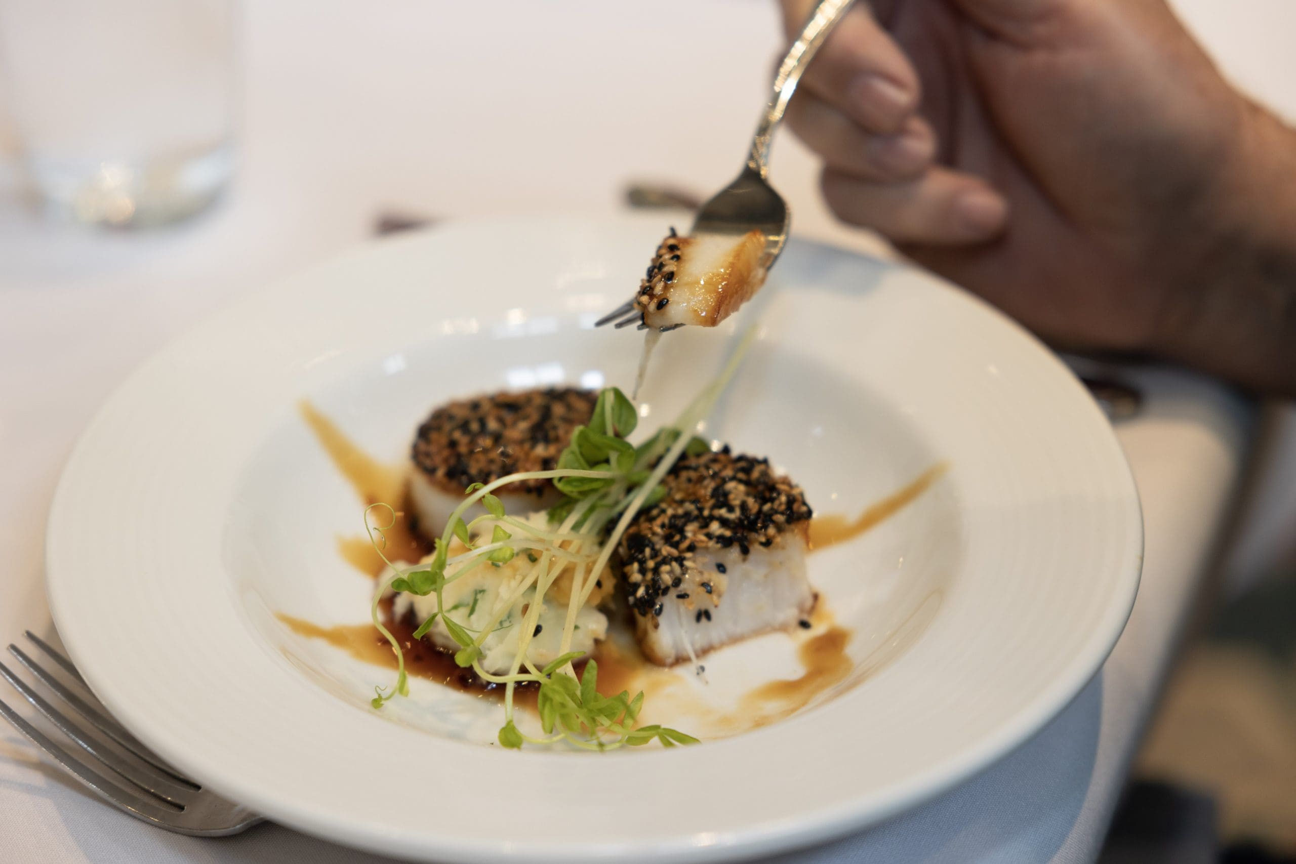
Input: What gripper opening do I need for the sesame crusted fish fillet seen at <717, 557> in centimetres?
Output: 4.7 cm
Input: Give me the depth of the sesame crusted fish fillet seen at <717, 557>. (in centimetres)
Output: 33.2 cm
